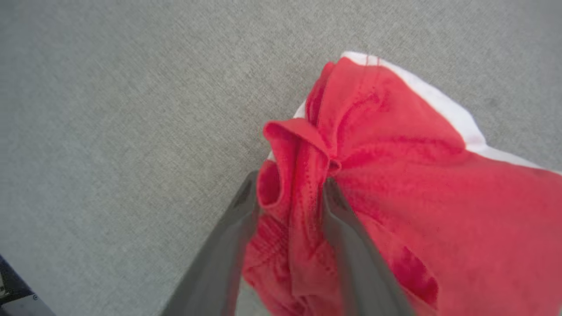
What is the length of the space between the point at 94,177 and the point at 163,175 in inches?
1.66

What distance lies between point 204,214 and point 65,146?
3.75 inches

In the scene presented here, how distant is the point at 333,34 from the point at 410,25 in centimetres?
5.5

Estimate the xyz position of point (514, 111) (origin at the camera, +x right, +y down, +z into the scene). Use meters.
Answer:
(0.159, -0.031, 0.143)

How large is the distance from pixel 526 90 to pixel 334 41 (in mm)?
144

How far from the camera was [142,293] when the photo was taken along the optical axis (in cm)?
12.4

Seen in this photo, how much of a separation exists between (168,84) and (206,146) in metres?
0.044

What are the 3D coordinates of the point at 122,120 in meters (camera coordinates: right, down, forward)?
(-0.094, -0.022, 0.126)

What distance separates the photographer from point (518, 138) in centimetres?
14.0

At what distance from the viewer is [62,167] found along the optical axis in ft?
0.413

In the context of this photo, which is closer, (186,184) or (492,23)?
(186,184)

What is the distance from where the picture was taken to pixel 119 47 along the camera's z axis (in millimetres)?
129

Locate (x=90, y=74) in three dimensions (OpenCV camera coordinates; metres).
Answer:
(-0.116, -0.050, 0.127)

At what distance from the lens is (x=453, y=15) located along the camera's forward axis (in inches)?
5.85

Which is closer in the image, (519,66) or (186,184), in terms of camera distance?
(186,184)

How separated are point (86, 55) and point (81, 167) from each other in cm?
6.8

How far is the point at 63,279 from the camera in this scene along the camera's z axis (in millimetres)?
126

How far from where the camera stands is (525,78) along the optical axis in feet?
0.489

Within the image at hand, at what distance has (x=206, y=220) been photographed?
0.407ft

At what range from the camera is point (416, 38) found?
14.2 centimetres

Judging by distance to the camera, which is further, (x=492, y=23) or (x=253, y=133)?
(x=492, y=23)
